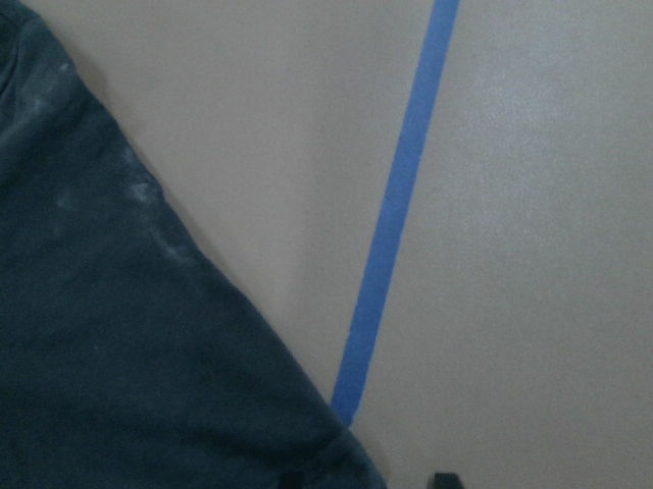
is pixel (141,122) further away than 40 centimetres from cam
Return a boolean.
false
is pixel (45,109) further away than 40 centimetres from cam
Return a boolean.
false
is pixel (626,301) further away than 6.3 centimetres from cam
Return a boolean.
true
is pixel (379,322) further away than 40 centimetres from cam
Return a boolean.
false
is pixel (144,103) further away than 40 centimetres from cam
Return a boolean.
false
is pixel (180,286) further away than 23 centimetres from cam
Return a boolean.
false
